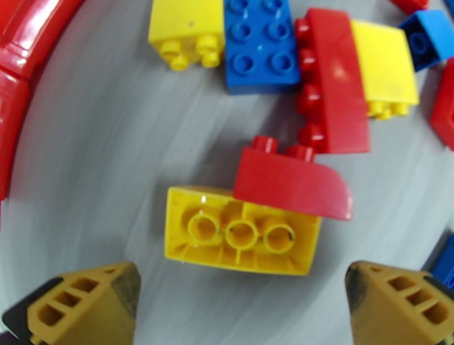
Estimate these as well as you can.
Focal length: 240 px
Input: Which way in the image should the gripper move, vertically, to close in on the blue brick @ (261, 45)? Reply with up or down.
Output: Up.
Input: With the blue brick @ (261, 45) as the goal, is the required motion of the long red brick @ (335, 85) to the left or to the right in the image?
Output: Left.
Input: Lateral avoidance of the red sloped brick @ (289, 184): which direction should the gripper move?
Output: Left.
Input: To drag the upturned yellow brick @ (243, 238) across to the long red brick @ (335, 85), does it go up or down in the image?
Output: Up.
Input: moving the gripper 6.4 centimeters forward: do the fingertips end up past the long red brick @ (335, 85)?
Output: Yes.
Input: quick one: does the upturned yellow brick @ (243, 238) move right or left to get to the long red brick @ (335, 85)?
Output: Right.
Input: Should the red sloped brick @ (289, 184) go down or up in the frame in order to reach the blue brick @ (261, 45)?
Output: Up.
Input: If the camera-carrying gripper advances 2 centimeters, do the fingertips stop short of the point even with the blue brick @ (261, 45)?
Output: Yes.
